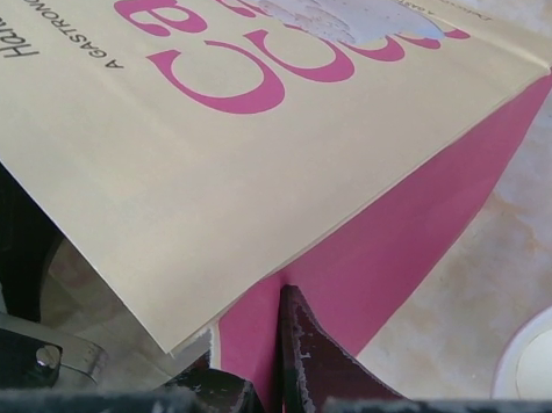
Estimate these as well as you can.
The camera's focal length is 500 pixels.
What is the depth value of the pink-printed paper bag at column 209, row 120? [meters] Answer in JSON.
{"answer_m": 0.134}
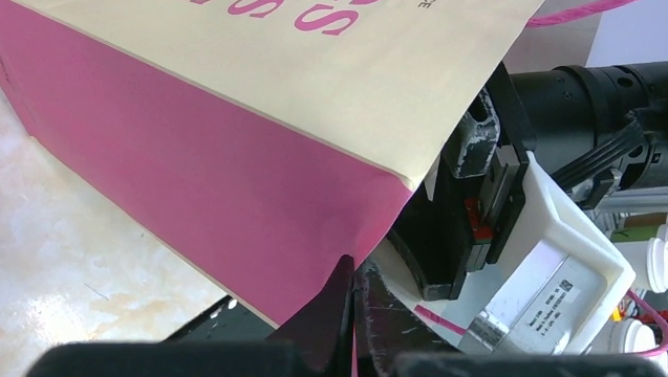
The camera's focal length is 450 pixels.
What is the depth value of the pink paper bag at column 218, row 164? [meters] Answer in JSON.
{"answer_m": 0.161}
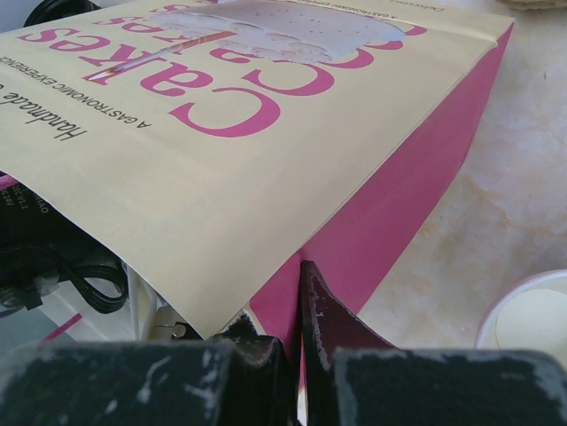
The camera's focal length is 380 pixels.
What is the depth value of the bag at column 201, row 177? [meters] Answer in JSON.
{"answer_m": 0.124}
